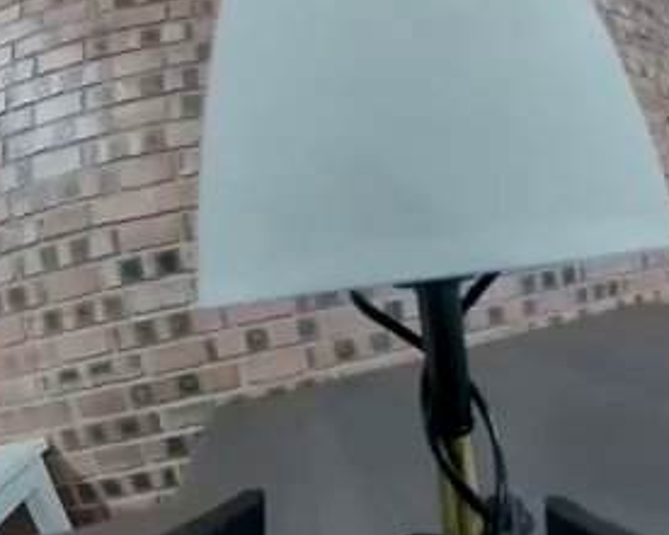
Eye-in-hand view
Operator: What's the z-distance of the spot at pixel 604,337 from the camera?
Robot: 615 mm
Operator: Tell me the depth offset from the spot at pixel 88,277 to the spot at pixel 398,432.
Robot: -240 mm
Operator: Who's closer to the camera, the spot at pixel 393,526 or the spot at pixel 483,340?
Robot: the spot at pixel 393,526
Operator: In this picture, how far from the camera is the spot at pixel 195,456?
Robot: 468 mm
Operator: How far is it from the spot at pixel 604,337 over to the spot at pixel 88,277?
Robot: 1042 mm
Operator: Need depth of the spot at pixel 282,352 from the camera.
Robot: 717 mm
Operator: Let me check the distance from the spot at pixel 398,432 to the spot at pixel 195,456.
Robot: 290 mm
